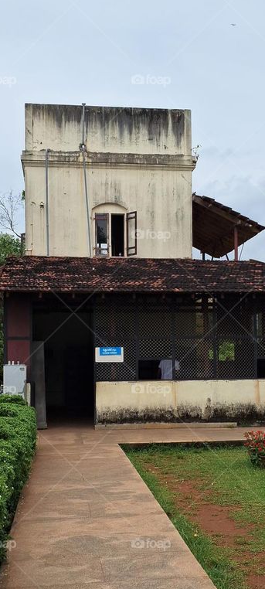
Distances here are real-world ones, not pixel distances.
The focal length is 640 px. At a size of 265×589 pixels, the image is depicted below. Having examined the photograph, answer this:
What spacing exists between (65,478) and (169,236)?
12.0 meters

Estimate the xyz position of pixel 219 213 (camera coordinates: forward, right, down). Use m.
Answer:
(19.44, 2.62, -2.40)

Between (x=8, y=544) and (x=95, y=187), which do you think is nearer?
(x=8, y=544)

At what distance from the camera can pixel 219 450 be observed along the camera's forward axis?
1187cm

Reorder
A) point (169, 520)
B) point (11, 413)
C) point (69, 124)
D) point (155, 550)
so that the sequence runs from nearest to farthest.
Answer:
point (155, 550) < point (169, 520) < point (11, 413) < point (69, 124)

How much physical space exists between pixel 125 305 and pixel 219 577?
10.1 meters

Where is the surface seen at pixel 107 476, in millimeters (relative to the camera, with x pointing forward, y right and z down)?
(8545, -346, 2462)

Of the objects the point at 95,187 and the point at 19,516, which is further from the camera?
the point at 95,187

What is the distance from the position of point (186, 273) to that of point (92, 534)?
1071cm

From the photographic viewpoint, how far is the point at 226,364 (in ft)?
49.1

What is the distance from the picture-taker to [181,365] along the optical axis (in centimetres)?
1477

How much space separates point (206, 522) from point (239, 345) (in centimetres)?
883

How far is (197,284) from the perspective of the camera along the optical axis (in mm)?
14870

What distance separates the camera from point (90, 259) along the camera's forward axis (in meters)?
16.7

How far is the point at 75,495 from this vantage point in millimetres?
7418

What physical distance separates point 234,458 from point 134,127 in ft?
39.0

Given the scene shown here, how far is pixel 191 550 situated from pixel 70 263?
11250 mm

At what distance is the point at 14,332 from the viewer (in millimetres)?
14323

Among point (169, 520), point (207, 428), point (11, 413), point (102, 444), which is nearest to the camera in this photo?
point (169, 520)

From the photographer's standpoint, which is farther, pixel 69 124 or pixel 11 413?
pixel 69 124

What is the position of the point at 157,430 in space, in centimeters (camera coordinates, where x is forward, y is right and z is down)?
(1381, 54, 297)

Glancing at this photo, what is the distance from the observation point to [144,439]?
12410mm

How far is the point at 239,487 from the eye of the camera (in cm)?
825
